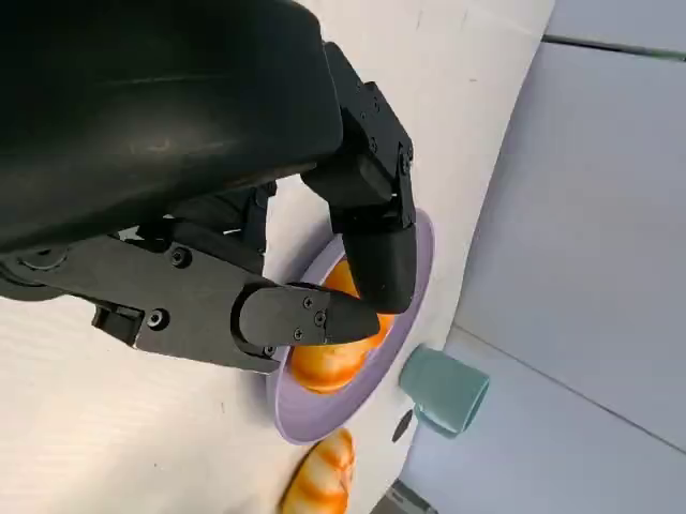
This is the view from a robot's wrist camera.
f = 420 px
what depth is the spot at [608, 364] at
about 20.3 in

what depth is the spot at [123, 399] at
about 7.8 in

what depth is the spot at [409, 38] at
about 10.8 in

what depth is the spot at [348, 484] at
about 17.4 in

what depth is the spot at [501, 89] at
about 17.2 in

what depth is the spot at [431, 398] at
about 20.6 in

